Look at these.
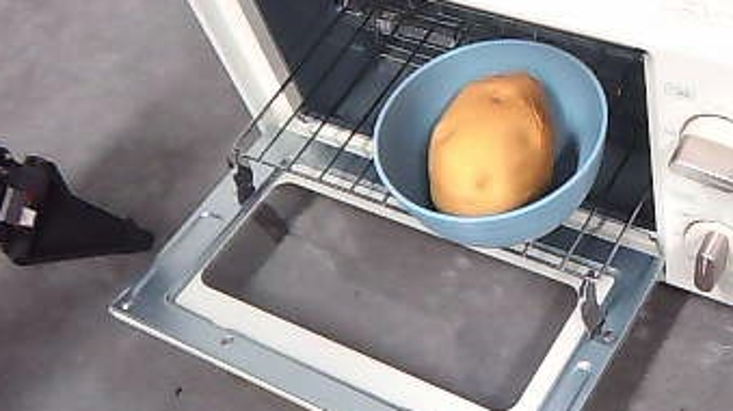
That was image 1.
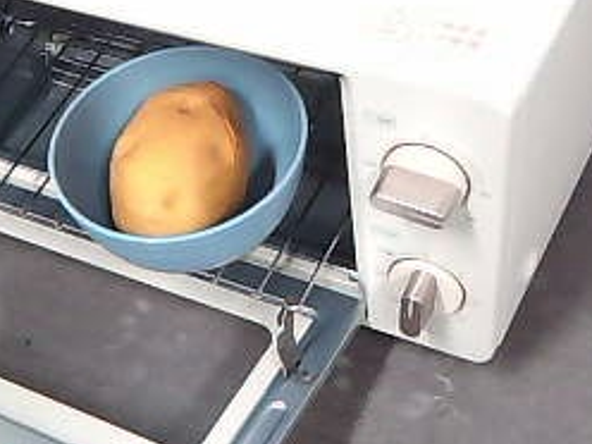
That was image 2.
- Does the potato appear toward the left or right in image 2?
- Left.
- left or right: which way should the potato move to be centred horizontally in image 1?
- Left.
